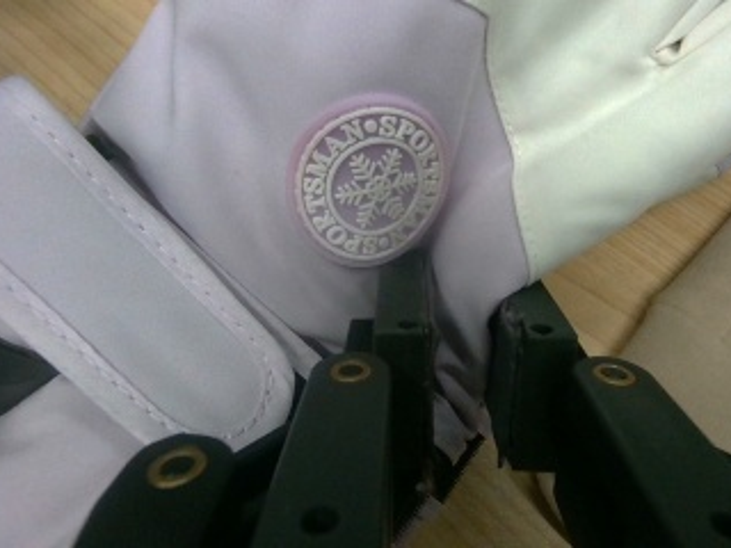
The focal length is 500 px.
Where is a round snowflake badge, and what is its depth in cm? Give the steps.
Position in the image: (368, 174)
Edge pixels: (314, 237), (430, 121)
Span in pixels = sqrt((430 - 314)^2 + (237 - 121)^2) = 164 px
Actual span: about 2.7 cm
Distance from the camera = focal length * actual span / span in pixels = 500 * 2.7 / 164 = 8.2 cm
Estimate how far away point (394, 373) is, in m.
0.07
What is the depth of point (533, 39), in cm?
7.9
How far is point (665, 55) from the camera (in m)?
0.08
